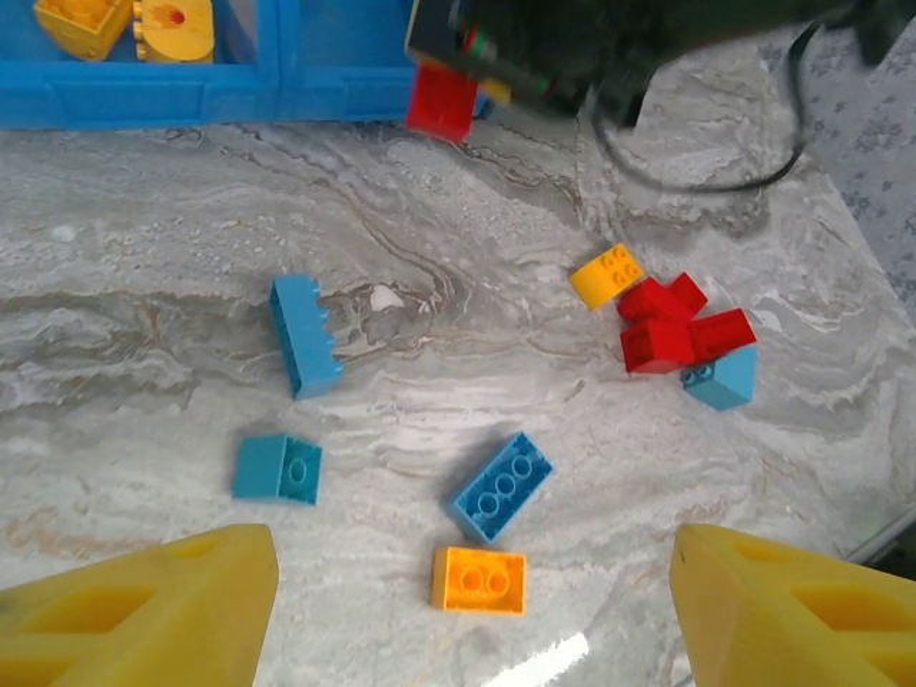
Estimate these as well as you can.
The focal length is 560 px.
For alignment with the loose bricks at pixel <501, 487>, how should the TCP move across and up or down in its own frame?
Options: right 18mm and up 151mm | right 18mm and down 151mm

right 18mm and down 151mm

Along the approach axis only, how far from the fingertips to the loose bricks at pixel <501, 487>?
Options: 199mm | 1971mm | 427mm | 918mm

199mm

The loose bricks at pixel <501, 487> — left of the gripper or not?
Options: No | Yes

No

